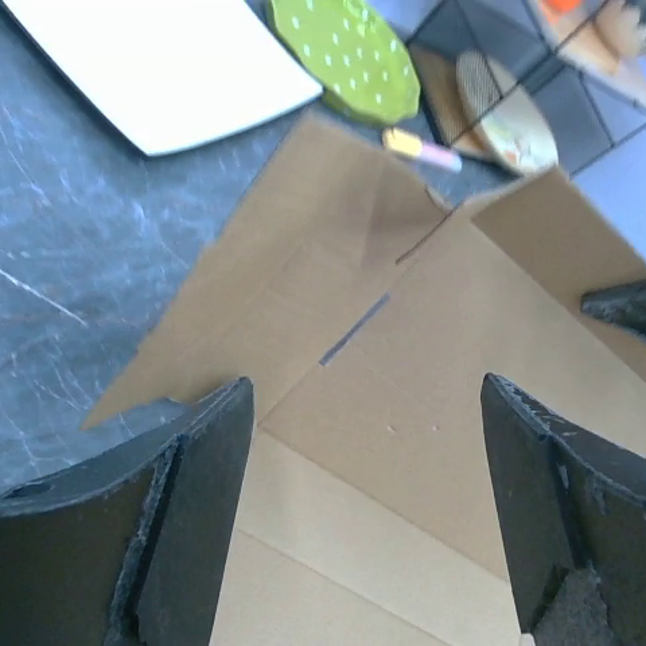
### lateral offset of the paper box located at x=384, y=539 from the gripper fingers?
Right: 0.3 inches

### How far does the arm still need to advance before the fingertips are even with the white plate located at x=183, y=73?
12.6 inches

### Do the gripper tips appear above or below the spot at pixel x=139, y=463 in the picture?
Above

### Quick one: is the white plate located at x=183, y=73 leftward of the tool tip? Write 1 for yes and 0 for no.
1

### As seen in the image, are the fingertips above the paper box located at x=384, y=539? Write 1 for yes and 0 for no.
1

